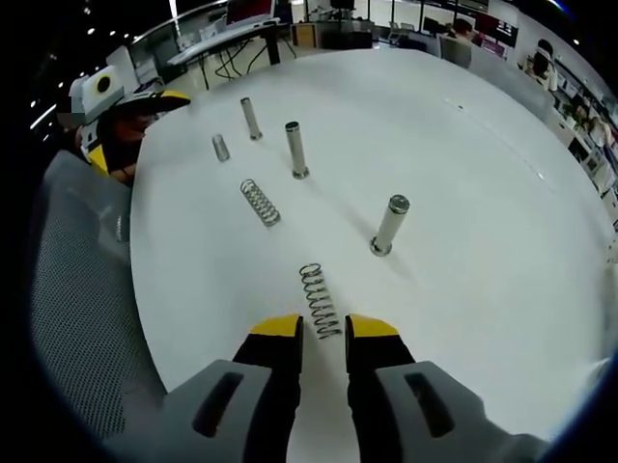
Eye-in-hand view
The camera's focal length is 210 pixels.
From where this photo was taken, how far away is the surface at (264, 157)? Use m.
0.217 m.
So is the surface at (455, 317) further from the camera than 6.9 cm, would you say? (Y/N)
Y.
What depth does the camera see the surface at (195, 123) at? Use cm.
30.0 cm.
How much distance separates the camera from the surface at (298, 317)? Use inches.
4.2 in.
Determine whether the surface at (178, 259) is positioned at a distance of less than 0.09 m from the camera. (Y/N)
N.
